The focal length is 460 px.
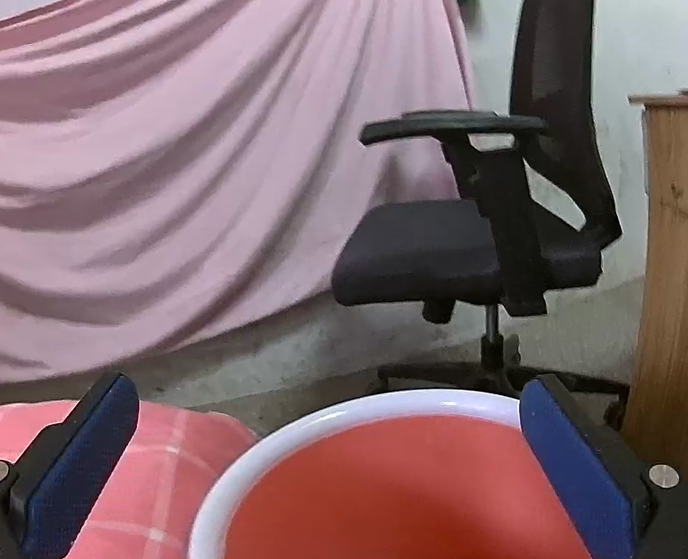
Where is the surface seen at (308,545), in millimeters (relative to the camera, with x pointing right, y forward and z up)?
(-28, 352, -234)

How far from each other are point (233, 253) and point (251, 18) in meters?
0.581

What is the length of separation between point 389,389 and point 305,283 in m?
0.354

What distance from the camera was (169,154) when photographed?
3.253 ft

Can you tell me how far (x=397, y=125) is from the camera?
1.610 feet

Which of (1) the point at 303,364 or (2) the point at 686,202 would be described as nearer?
(2) the point at 686,202

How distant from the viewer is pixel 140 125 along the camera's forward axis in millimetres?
958

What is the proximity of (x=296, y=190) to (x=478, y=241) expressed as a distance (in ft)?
1.764

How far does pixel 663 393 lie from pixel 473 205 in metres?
0.529

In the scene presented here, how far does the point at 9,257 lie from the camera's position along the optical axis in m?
0.929

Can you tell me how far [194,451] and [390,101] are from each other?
96.6 centimetres

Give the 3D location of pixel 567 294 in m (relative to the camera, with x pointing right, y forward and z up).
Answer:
(0.806, 1.512, -0.065)

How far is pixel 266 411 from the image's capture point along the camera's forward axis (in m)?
1.205

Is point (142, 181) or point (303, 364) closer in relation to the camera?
point (142, 181)

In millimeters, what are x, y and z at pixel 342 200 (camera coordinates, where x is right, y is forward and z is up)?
(-4, 1127, 196)

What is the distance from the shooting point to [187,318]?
3.544ft

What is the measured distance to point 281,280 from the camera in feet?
3.765

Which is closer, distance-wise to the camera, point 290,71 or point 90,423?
point 90,423

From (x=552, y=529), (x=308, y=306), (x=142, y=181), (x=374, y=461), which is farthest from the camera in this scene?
(x=308, y=306)

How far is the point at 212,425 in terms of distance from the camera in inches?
16.35

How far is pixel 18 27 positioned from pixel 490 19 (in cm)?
130.4

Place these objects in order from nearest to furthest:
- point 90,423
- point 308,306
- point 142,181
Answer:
point 90,423 → point 142,181 → point 308,306

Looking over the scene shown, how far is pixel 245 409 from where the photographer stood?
1217mm
